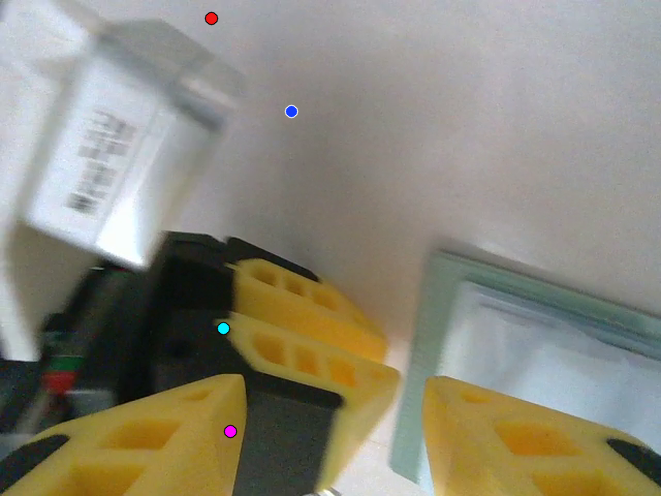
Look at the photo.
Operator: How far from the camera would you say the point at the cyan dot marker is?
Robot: 10.8 centimeters
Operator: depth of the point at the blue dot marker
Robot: 14.8 centimeters
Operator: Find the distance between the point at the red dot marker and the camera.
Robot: 15.5 centimeters
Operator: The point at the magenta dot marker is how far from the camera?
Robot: 8.3 centimeters
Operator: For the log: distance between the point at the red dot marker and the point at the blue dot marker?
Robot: 5.0 centimeters
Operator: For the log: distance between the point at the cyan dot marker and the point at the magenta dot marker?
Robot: 3.0 centimeters
